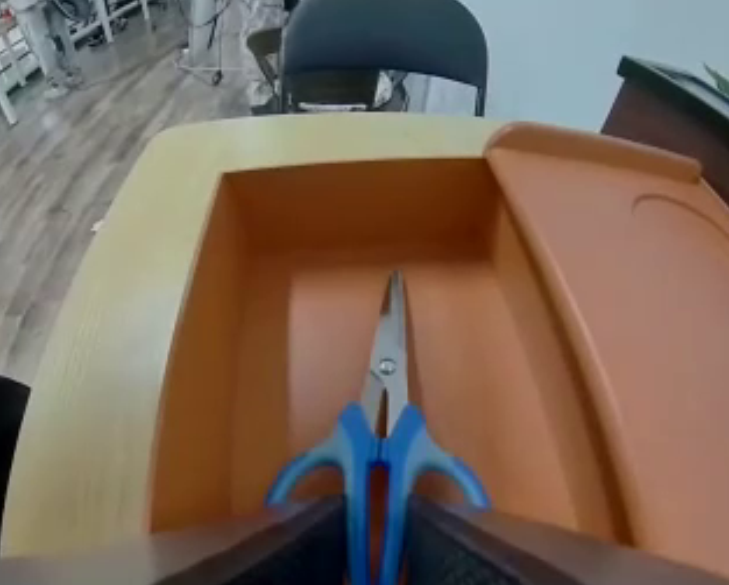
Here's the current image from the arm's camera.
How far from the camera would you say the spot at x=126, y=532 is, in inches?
4.3 inches.
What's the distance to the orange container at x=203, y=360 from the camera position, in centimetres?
12.0 centimetres.
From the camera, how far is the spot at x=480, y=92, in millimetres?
751 millimetres.
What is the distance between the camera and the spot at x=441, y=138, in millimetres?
317 millimetres.
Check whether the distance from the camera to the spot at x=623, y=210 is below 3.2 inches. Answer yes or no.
No.
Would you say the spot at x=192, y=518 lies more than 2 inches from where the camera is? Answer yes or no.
Yes.
